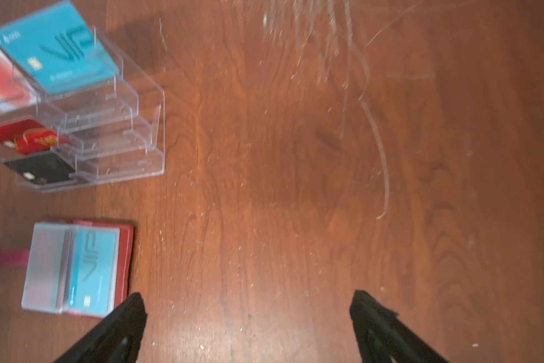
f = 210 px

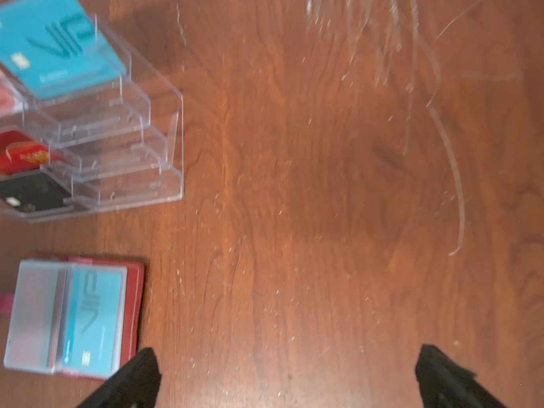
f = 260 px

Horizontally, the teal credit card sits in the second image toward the left.
